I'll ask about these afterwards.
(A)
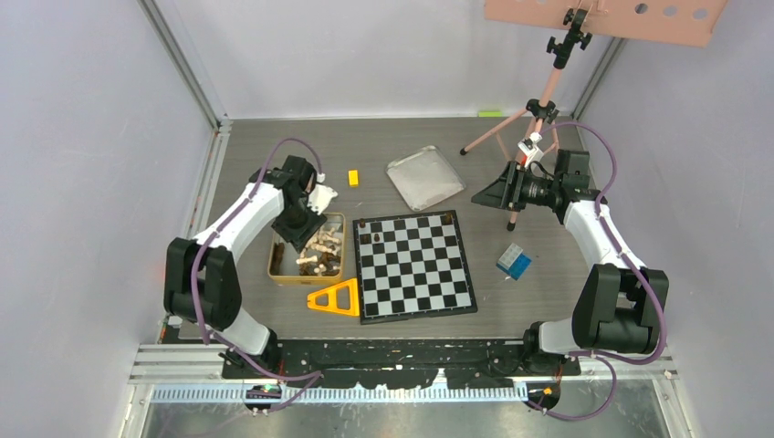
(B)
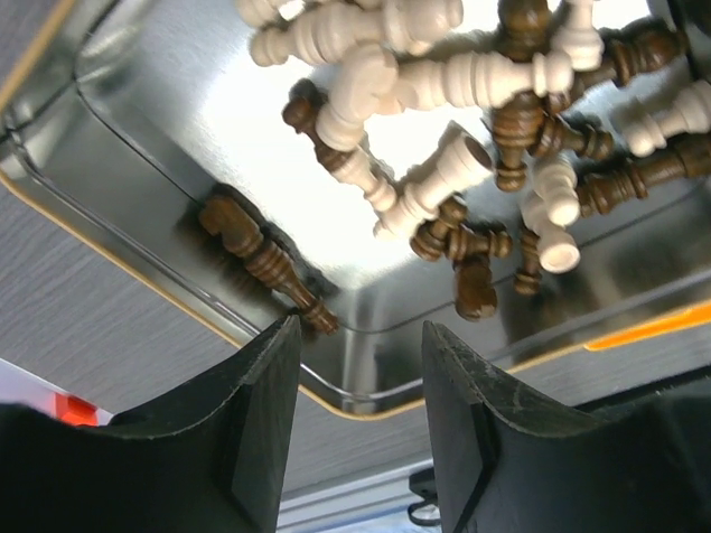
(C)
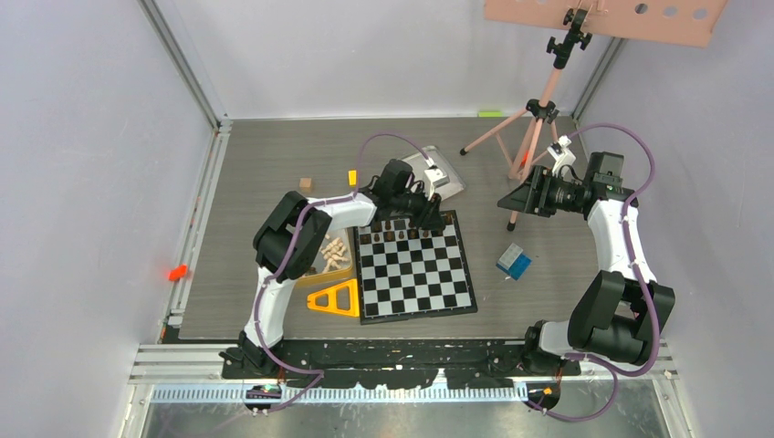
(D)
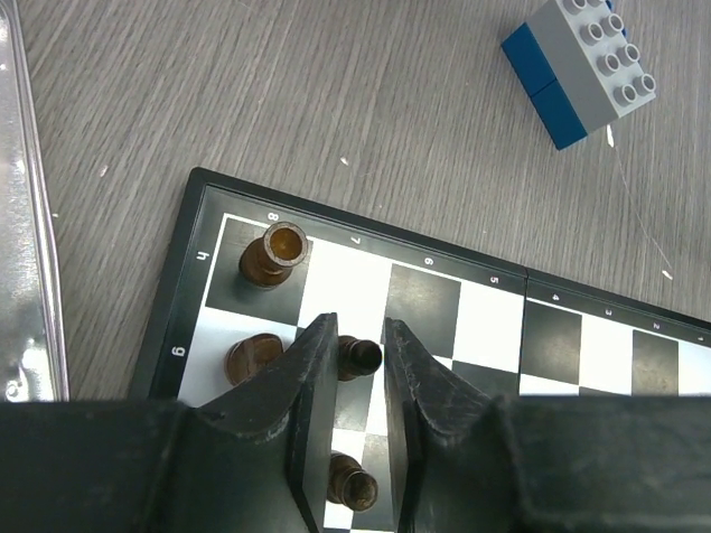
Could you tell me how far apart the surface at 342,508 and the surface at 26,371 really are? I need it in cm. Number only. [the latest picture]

11

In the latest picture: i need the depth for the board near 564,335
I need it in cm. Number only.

21

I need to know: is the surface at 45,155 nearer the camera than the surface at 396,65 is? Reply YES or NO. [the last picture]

YES

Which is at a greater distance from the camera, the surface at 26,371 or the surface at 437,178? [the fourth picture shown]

surface at 437,178

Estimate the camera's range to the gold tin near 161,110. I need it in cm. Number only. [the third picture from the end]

18

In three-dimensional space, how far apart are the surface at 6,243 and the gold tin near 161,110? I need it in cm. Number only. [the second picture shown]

13

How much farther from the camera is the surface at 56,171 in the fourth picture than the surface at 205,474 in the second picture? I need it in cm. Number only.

10

